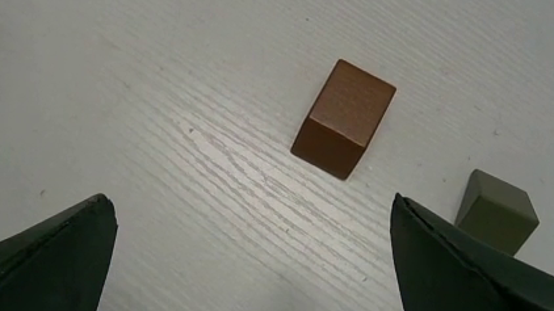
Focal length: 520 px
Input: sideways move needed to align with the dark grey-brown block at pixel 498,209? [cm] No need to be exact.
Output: My estimate is 10 cm right.
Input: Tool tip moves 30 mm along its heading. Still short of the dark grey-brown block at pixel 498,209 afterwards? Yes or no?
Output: yes
